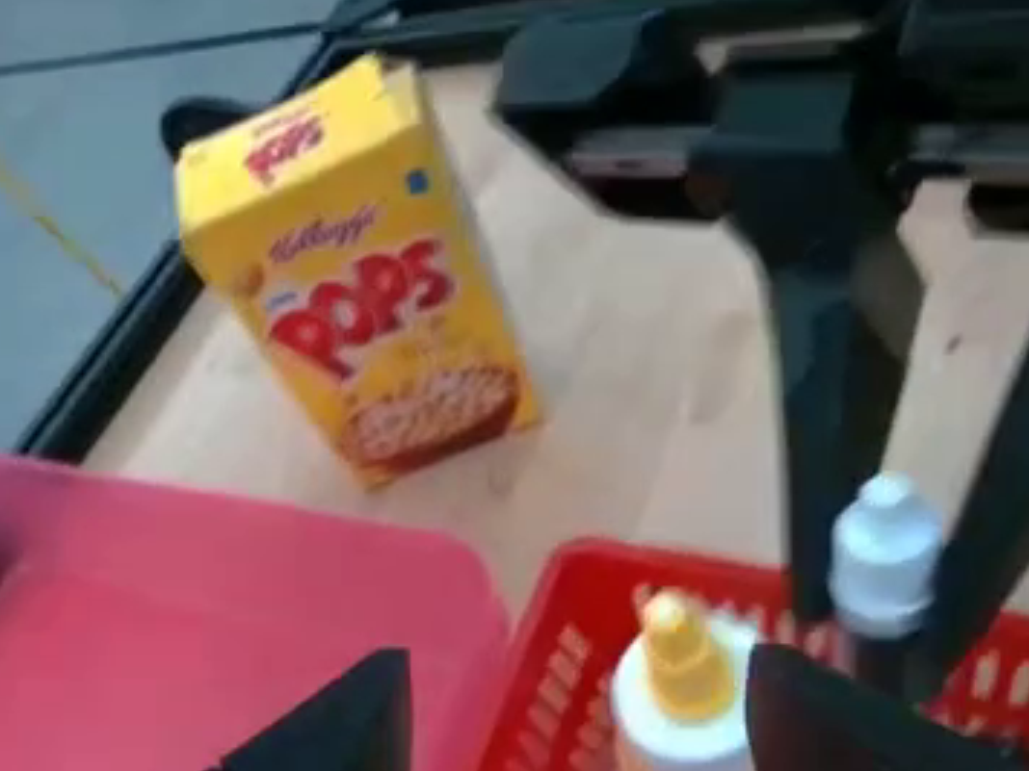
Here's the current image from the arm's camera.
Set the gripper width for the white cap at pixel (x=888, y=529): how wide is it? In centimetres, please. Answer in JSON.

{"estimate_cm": 1.4}

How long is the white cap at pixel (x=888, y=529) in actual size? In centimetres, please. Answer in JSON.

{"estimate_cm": 2.4}

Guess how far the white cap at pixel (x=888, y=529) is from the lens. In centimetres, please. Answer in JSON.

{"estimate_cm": 13.5}

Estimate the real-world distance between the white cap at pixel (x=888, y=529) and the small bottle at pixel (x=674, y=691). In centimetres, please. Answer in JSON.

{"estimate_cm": 4.0}

